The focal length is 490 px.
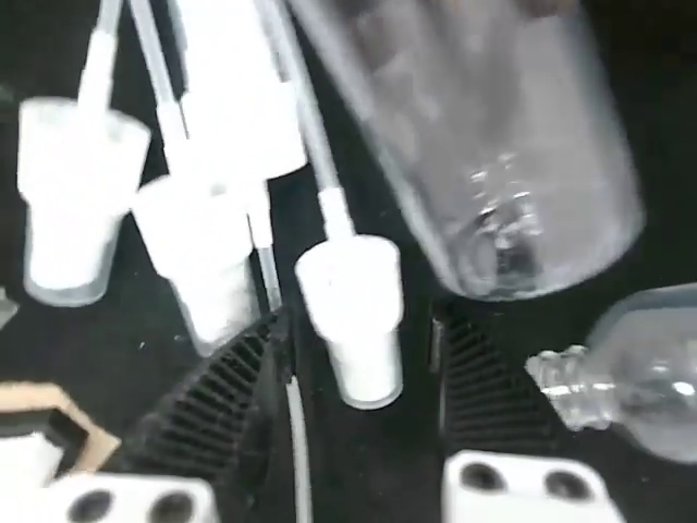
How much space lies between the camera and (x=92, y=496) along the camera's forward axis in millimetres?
73

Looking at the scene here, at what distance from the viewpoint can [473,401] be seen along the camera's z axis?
0.096m

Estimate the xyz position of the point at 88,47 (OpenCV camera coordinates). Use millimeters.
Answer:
(-56, -46, 109)

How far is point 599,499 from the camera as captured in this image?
0.239ft

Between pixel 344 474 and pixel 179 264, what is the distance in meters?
0.089

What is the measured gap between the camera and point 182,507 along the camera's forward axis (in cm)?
7.3

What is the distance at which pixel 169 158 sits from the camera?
11.9cm

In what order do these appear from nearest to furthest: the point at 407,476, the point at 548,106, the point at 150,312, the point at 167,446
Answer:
the point at 167,446
the point at 548,106
the point at 150,312
the point at 407,476

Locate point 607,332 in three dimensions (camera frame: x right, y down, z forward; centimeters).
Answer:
(7.2, 2.1, 13.6)

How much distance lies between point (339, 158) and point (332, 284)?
0.101 feet

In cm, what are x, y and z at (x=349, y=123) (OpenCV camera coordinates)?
(0.2, -3.1, 11.7)

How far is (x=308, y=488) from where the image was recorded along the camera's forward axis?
0.161 meters

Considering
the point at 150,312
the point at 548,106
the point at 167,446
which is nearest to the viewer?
the point at 167,446

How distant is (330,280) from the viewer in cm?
12.0

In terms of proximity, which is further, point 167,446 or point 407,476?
point 407,476

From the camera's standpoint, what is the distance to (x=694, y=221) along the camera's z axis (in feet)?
0.430

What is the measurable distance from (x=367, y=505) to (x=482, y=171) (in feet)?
0.386

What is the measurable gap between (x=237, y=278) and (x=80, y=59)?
0.061 m

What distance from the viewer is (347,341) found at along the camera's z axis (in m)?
0.123

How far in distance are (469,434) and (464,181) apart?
0.057 m

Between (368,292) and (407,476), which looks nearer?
(368,292)

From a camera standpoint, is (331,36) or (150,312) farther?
(150,312)

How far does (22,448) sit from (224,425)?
88 mm
